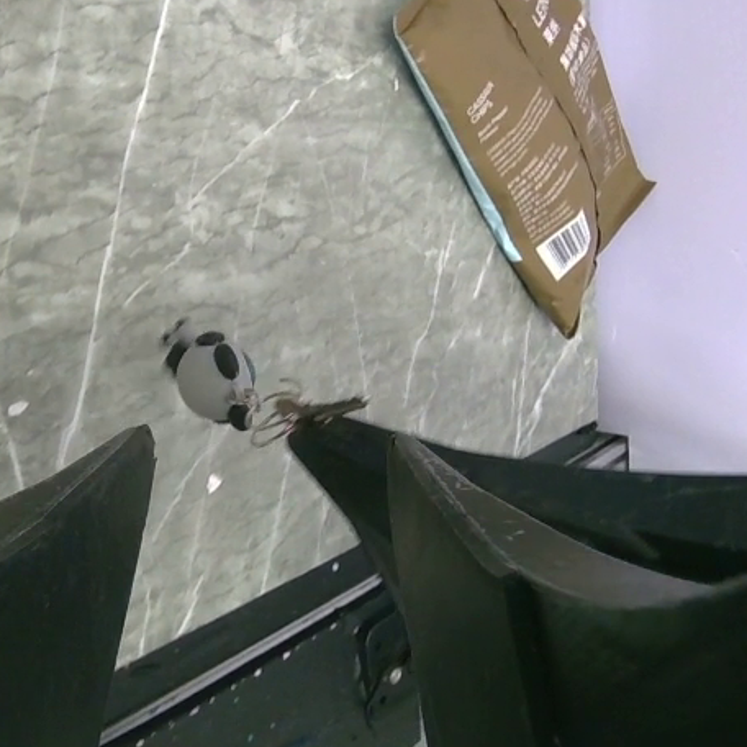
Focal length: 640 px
Which half, top or bottom, does the brown packet seen at 502,54 occupy after the frame is given a three-quarter turn anticlockwise? -> bottom
If the photo were read like a map with north at the top, which of the brown packet seen at 502,54 or the small astronaut charm seen at 218,364 would be further south? -> the small astronaut charm
Taking image rows numbered from the bottom, is the row of the small astronaut charm seen at 218,364 minus the row of the brown packet seen at 502,54 positive or negative? -> negative
Would a block dropped immediately to the image-left of the small astronaut charm seen at 218,364 crowd the space between the small astronaut charm seen at 218,364 and the brown packet seen at 502,54? -> no
Suppose someone pokes the small astronaut charm seen at 218,364 so it slides left in the picture; does it go away from the centre or toward the centre of the frame? -> away from the centre
